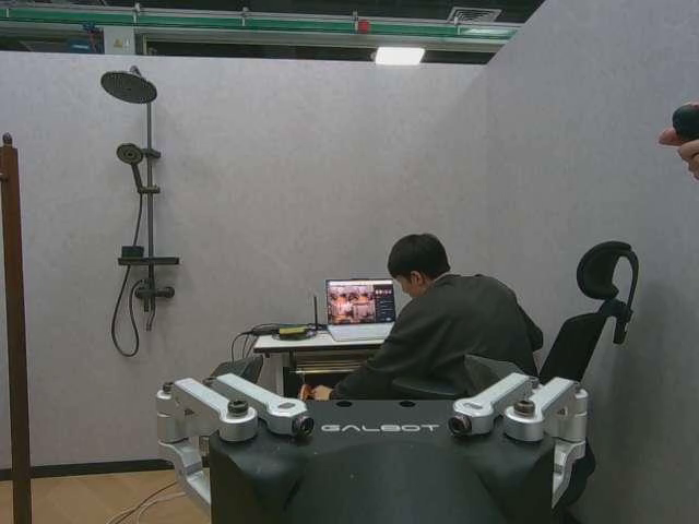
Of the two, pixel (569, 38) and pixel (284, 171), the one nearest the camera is pixel (569, 38).
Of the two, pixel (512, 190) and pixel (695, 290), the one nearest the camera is pixel (695, 290).
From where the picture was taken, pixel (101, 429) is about 2.21 m away.
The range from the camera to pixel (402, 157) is 2.35 m.
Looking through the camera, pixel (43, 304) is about 2.17 m away.
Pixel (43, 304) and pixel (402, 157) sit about 2.04 m from each other.
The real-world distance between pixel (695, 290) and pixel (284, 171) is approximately 1.80 m.
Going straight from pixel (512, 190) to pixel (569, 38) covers 0.70 m.
